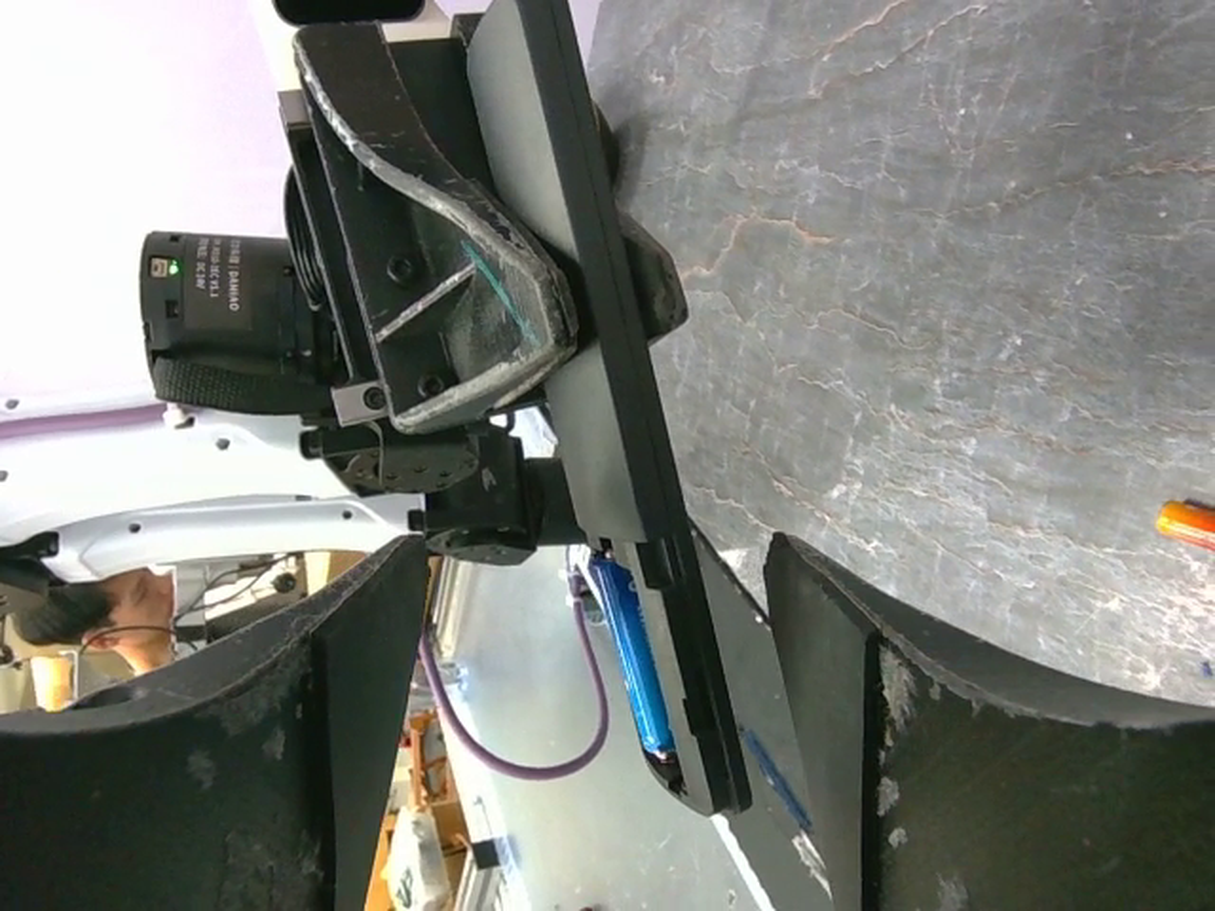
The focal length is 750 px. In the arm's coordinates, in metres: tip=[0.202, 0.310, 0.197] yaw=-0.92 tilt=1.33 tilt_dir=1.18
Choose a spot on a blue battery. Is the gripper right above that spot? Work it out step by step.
Blue battery: pixel (610, 579)
Where the gripper would land: (1121, 537)
Offset right in the image ≈ 0.006 m, after correcting for the viewing angle (in raw pixels, the point is left of the landing spot)
Offset up in the image ≈ -0.006 m
Image right, in the arm's axes = (cos(yaw), sin(yaw)) = (cos(-0.92), sin(-0.92)) = (0.606, -0.796)
Image up, in the arm's axes = (-sin(yaw), cos(yaw)) = (0.796, 0.606)
Move = offset right × image right + offset up × image up = 0.006 × (0.606, -0.796) + (-0.006) × (0.796, 0.606) = (-0.001, -0.008) m
Target = tip + move = (0.202, 0.310) + (-0.001, -0.008) = (0.201, 0.302) m
Distance to move = √((-0.001)² + (-0.008)²) = 0.008 m
Lined up (within 0.02 m)? 0.008 < 0.02, so yes
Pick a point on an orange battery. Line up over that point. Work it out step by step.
Orange battery: pixel (1187, 522)
Where the gripper would land: (1121, 537)
Offset right in the image ≈ 0.022 m
Offset up in the image ≈ 0.004 m
Image right, in the arm's axes = (cos(yaw), sin(yaw)) = (cos(-0.92), sin(-0.92)) = (0.606, -0.796)
Image up, in the arm's axes = (-sin(yaw), cos(yaw)) = (0.796, 0.606)
Move = offset right × image right + offset up × image up = 0.022 × (0.606, -0.796) + 0.004 × (0.796, 0.606) = (0.017, -0.015) m
Target = tip + move = (0.202, 0.310) + (0.017, -0.015) = (0.219, 0.295) m
Distance to move = √(0.017² + (-0.015)²) = 0.023 m
Lined up to begin with (within 0.02 m)? 0.023 ≥ 0.02, so no
